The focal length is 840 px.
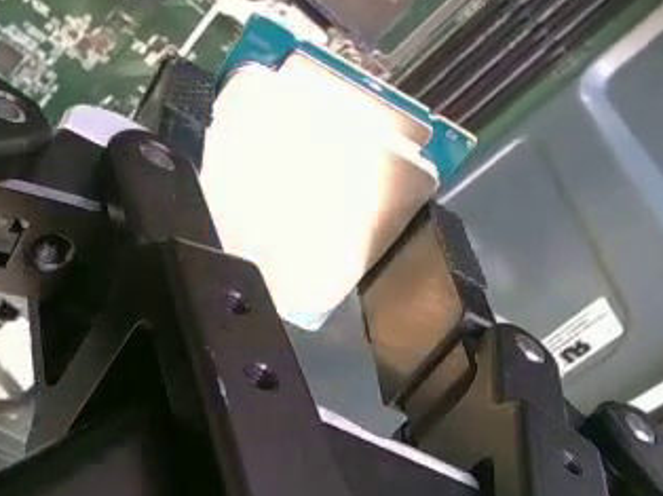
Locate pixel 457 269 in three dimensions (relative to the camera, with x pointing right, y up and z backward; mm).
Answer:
(20, -3, -139)

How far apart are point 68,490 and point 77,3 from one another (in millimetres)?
256

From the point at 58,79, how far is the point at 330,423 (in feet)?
0.828

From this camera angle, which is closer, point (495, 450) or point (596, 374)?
point (495, 450)

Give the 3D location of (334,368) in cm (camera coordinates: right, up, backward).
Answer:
(0.1, -4.7, -32.9)

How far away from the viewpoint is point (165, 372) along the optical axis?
8.1 cm

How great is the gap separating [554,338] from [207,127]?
0.161m

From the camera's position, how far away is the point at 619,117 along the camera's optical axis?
0.293 m

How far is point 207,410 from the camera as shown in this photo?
7.3 cm

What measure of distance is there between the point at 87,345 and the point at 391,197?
0.066 metres

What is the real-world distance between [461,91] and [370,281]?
0.177 meters

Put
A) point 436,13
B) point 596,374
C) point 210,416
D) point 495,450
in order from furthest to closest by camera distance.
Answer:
1. point 436,13
2. point 596,374
3. point 495,450
4. point 210,416

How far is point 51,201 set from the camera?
0.324 feet

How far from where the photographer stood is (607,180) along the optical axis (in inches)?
10.88

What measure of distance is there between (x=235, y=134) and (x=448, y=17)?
18.4 cm

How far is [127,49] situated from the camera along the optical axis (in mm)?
300

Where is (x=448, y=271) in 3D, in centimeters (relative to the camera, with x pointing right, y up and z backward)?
(1.9, -0.4, -13.8)

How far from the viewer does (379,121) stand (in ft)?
0.454

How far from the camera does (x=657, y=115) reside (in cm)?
27.9

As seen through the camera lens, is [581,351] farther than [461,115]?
No

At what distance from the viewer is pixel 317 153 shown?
0.140 meters

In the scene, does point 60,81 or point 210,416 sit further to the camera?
point 60,81

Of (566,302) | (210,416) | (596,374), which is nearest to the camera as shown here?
(210,416)
